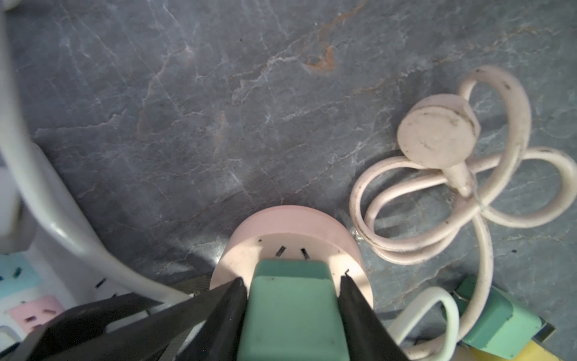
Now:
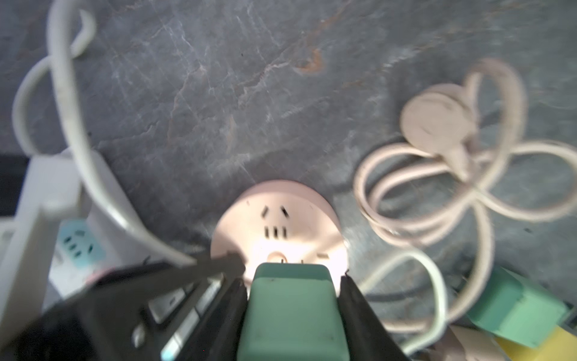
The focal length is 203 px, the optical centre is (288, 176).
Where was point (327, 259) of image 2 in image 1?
hidden
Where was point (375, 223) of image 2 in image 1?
[377, 243]
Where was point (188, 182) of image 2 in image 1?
[163, 188]
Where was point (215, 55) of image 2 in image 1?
[207, 36]
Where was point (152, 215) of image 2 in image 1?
[111, 226]
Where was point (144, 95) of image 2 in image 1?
[106, 74]
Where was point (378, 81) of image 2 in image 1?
[393, 91]
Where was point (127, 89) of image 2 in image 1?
[82, 63]
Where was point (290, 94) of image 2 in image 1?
[296, 95]
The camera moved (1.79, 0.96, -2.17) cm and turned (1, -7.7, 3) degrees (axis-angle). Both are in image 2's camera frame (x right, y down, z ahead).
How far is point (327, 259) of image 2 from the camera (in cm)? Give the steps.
Same point in image 1: hidden, so can't triangulate
Estimated depth ~ 14.0 cm
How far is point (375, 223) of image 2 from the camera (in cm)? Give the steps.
Same point in image 1: (377, 243)
Lens distortion: small
Corrected for the turn = (377, 243) rotated by (-1, 7.7, -3) degrees = (416, 246)
Disparity in x = 416 - 375 = 41 px
Pixels from centre = 416 - 288 = 128 px
Depth = (focal length * move right - pixels from centre * move ahead) / disparity = (203 * 1.79 - 128 * (-2.17)) / 41 = (363.37 - (-277.76)) / 41 = 641.13 / 41 = 15.6 cm
